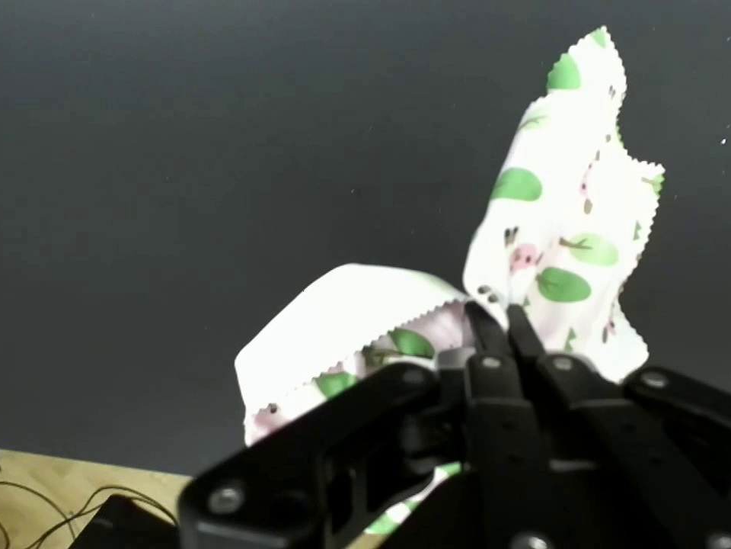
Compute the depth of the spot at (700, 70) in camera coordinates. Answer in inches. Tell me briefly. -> Depth: 14.4 inches.
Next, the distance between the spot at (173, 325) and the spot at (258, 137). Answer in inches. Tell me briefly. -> Around 8.2 inches.
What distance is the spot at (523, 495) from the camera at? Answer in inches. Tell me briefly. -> Roughly 3.0 inches from the viewpoint.
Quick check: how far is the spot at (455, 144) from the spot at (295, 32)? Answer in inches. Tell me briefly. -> Just about 5.6 inches.
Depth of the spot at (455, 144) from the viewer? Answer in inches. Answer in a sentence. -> The depth is 16.5 inches.
